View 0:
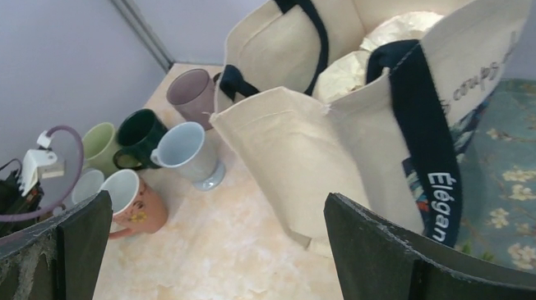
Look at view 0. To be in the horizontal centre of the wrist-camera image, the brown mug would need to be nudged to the right.
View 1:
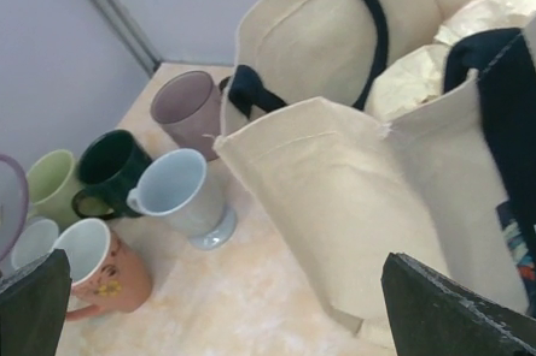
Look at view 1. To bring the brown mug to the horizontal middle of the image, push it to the right.
